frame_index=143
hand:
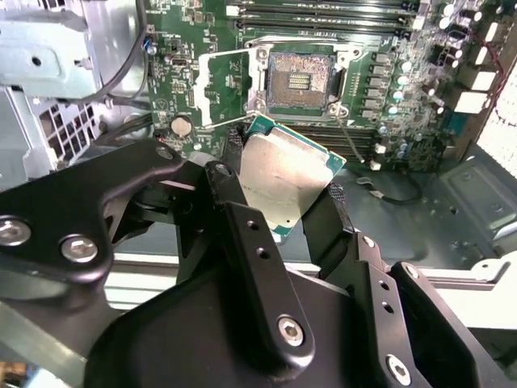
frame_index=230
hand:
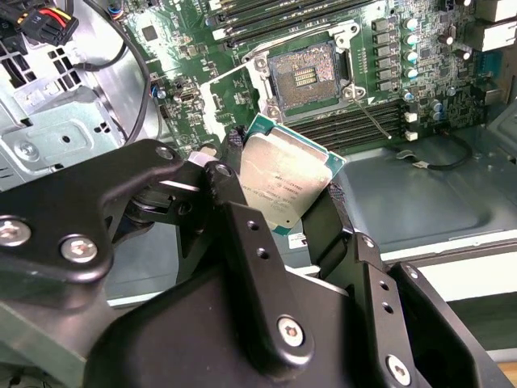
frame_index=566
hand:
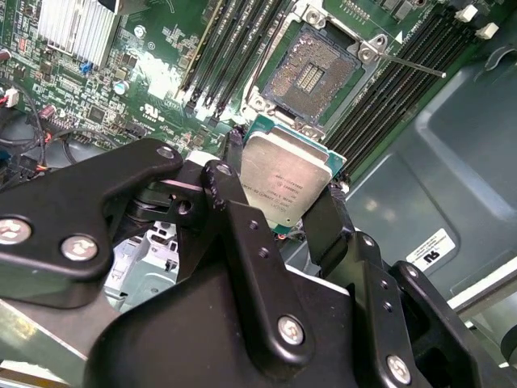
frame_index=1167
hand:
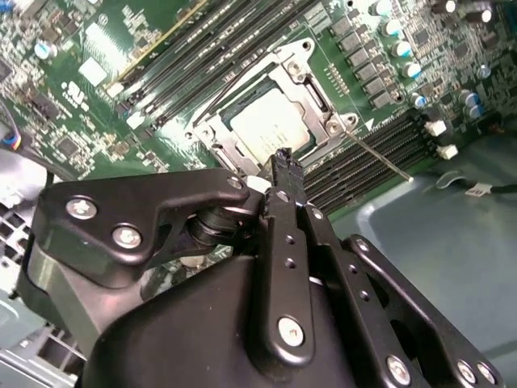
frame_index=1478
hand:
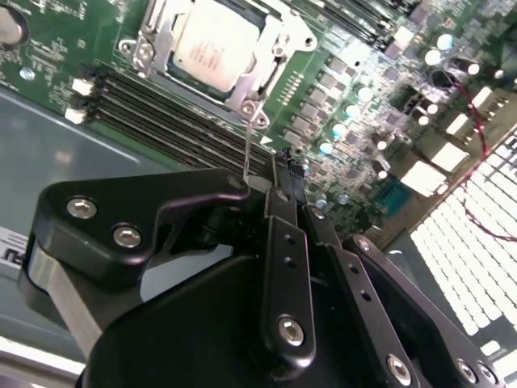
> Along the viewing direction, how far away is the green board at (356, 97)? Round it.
~20 centimetres
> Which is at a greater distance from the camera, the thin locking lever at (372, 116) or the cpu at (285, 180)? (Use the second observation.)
the thin locking lever
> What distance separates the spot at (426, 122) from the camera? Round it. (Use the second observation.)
~31 centimetres
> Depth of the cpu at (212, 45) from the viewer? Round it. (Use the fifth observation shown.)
~18 centimetres
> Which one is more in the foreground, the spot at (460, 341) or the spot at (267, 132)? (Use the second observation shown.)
the spot at (460, 341)
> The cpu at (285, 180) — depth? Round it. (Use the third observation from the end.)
~15 centimetres
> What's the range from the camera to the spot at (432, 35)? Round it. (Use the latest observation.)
~18 centimetres
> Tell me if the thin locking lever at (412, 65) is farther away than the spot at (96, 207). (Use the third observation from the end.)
yes
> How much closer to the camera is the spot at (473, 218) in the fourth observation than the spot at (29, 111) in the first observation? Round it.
6 centimetres
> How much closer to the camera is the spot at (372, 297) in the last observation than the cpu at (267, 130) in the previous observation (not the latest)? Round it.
12 centimetres
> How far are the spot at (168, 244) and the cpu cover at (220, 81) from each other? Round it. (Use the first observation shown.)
~16 centimetres
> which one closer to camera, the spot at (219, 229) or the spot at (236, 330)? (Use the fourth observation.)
the spot at (236, 330)
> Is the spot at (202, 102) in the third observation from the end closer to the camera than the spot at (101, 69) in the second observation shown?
yes
